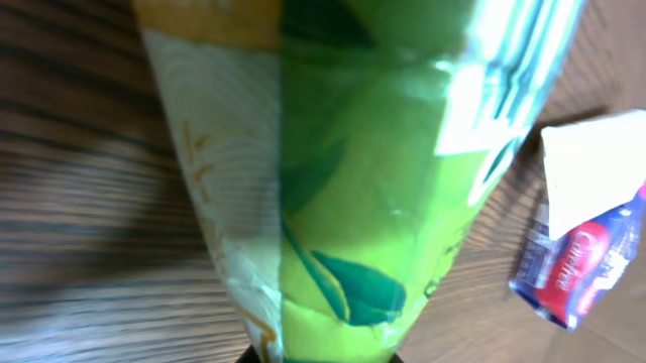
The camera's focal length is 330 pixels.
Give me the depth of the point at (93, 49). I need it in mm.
About 69 millimetres from the camera.
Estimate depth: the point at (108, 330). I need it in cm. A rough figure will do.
Roughly 9 centimetres from the viewpoint.
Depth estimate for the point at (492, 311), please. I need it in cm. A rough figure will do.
Looks like 31 centimetres.
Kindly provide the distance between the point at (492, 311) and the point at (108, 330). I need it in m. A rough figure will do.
Roughly 0.33 metres.
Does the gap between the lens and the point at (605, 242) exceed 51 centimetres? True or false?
false
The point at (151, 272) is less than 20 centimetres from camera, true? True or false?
true
